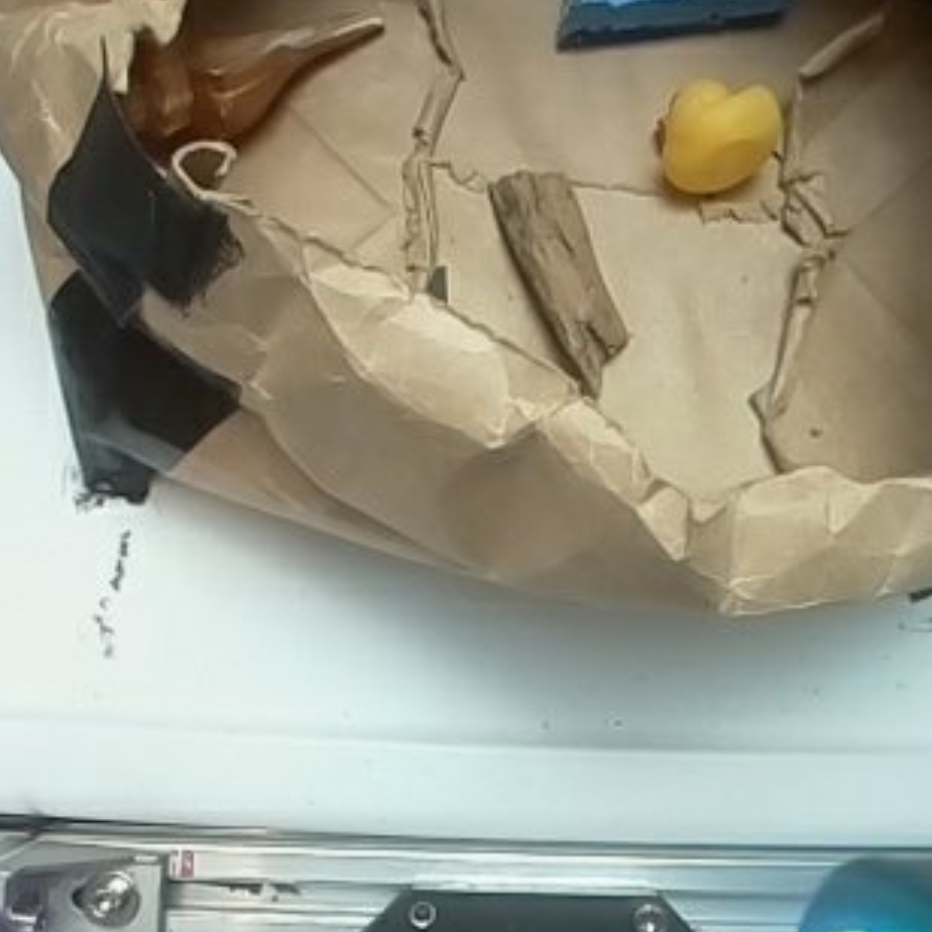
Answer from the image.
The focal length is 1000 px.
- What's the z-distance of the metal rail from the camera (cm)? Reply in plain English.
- Roughly 28.1 centimetres from the viewpoint.
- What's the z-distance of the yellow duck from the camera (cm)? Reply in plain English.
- Roughly 26.4 centimetres from the viewpoint.
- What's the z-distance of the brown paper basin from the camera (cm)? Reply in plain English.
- Roughly 16.8 centimetres from the viewpoint.
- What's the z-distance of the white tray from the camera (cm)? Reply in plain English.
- Roughly 27.9 centimetres from the viewpoint.
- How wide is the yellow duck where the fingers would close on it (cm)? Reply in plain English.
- About 3.3 centimetres, judging by the image.
